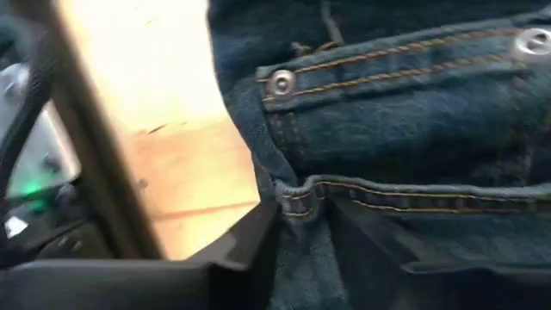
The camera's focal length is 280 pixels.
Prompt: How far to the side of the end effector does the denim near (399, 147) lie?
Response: Around 2.8 cm right.

